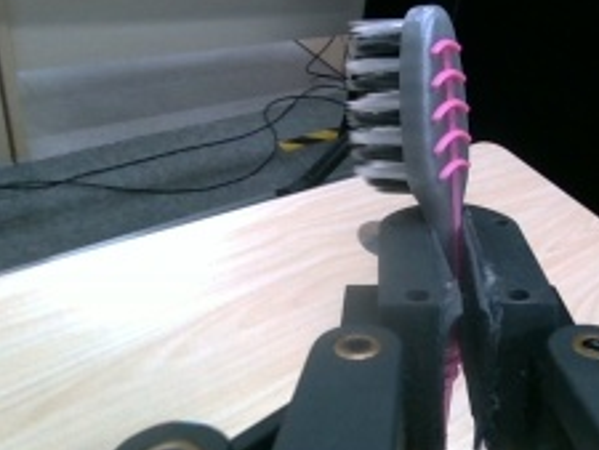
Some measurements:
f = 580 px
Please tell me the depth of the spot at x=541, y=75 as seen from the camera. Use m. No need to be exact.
Maybe 1.2 meters.
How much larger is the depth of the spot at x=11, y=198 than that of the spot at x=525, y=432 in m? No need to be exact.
Approximately 1.3 meters.
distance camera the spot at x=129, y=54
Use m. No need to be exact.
About 1.5 meters.
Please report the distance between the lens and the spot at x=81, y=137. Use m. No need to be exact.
Depth: 1.6 meters.
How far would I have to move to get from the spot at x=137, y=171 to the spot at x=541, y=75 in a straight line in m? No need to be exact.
I get 1.0 meters.
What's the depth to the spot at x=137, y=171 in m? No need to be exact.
Approximately 1.6 meters.
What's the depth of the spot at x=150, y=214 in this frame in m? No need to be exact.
The depth is 1.5 meters.
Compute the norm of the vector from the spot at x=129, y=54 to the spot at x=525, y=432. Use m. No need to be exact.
They're about 1.6 meters apart.
